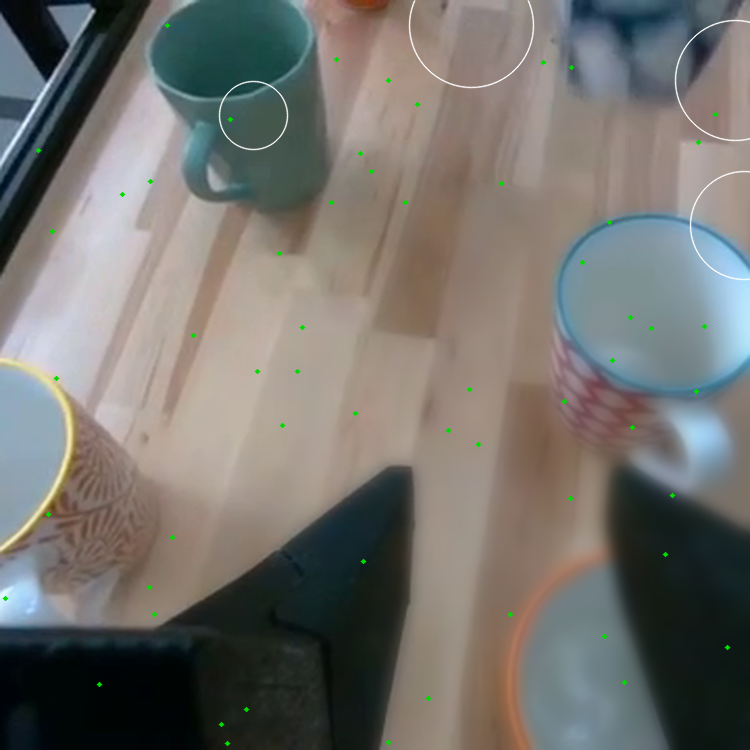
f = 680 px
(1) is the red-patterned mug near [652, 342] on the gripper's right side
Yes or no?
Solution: yes
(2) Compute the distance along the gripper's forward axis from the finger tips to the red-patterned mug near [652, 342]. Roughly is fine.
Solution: 21 centimeters
